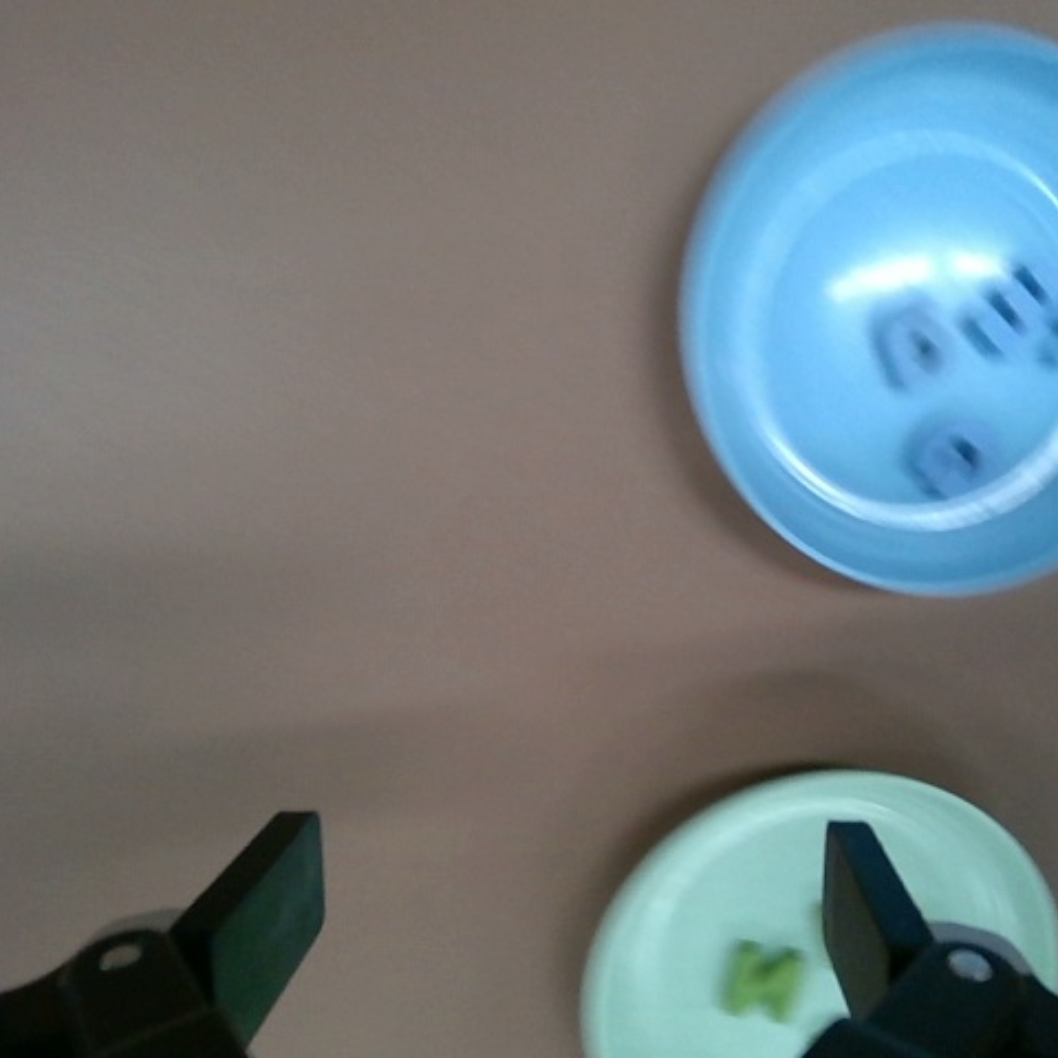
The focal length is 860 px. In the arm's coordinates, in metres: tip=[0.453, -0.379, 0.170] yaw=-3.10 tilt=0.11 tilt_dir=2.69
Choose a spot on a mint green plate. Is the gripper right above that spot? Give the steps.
Mint green plate: pixel (732, 880)
Going straight down, the gripper lands at: (561, 635)
Offset right in the picture ≈ 0.069 m
Offset up in the picture ≈ -0.109 m
Picture right, in the arm's axes = (cos(yaw), sin(yaw)) = (cos(-3.10), sin(-3.10)) = (-0.999, -0.042)
Picture up, in the arm's axes = (-sin(yaw), cos(yaw)) = (0.042, -0.999)
Move = offset right × picture right + offset up × picture up = 0.069 × (-0.999, -0.042) + (-0.109) × (0.042, -0.999) = (-0.074, 0.106) m
Goal = tip + move = (0.453, -0.379) + (-0.074, 0.106) = (0.379, -0.273) m
Distance to move = √((-0.074)² + 0.106²) = 0.129 m
Lined up (within 0.02 m)? 0.129 ≥ 0.02, so no
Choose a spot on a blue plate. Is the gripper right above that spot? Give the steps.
Blue plate: pixel (946, 296)
Going straight down, the gripper lands at: (561, 635)
Offset right in the picture ≈ 0.152 m
Offset up in the picture ≈ 0.129 m
Picture right, in the arm's axes = (cos(yaw), sin(yaw)) = (cos(-3.10), sin(-3.10)) = (-0.999, -0.042)
Picture up, in the arm's axes = (-sin(yaw), cos(yaw)) = (0.042, -0.999)
Move = offset right × picture right + offset up × picture up = 0.152 × (-0.999, -0.042) + 0.129 × (0.042, -0.999) = (-0.146, -0.135) m
Goal = tip + move = (0.453, -0.379) + (-0.146, -0.135) = (0.307, -0.514) m
Distance to move = √((-0.146)² + (-0.135)²) = 0.199 m
Lined up (within 0.02 m)? 0.199 ≥ 0.02, so no
